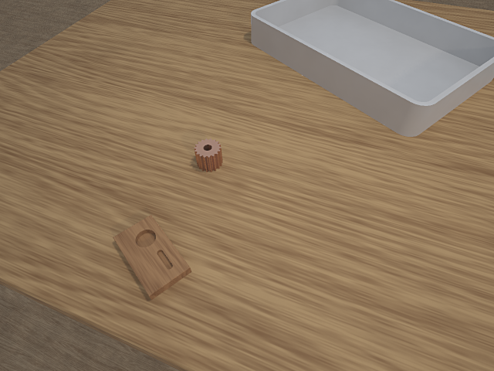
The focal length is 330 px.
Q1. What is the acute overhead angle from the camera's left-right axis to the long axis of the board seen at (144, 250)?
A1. 51 deg.

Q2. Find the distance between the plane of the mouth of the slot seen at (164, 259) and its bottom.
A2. 0.3 cm.

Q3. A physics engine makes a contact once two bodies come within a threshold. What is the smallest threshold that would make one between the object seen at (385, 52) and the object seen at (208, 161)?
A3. 18.7 cm.

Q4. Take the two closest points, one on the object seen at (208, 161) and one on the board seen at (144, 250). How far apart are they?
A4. 7.6 cm.

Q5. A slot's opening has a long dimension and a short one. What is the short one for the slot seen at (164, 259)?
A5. 0.5 cm.

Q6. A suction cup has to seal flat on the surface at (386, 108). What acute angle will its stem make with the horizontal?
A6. 0 deg.

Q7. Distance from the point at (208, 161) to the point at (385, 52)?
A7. 34.2 cm.

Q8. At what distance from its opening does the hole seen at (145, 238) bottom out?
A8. 0.6 cm.

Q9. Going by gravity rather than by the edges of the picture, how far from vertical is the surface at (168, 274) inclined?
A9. 90 deg.

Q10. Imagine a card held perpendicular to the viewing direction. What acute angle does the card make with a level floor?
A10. 39 deg.

